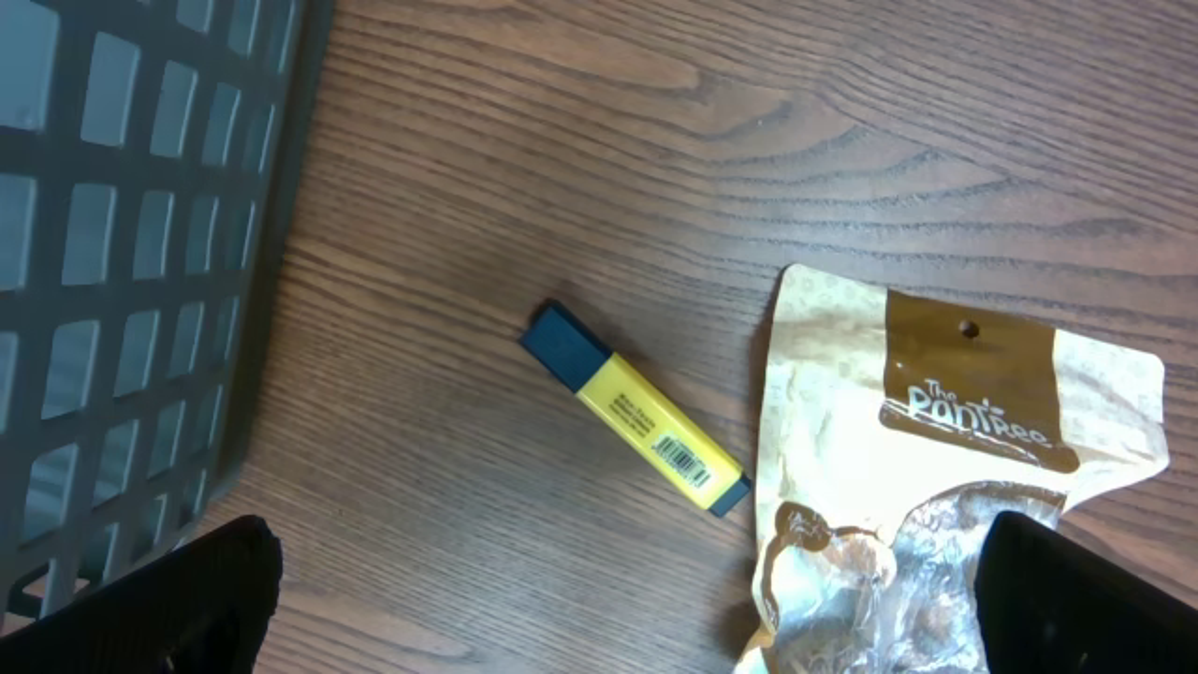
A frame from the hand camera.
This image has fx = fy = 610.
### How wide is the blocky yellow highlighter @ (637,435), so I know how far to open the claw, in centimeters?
2.5 centimeters

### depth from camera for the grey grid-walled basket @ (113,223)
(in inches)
6.1 inches

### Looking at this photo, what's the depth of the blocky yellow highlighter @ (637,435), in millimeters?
255 millimeters

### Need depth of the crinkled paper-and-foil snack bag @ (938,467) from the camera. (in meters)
0.228 meters

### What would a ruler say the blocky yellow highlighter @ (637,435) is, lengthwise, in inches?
4.6 inches

